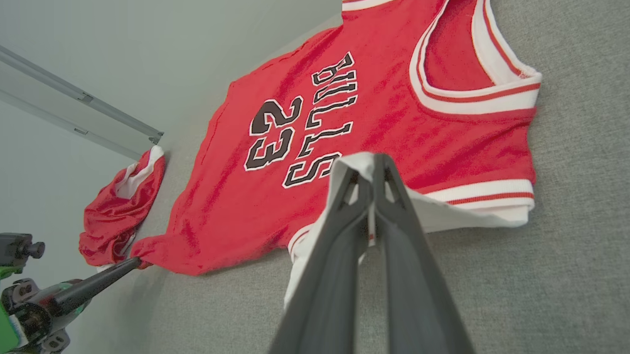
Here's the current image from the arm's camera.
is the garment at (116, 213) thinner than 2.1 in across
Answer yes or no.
No
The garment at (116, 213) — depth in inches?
18.0
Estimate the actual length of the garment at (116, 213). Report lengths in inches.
7.6
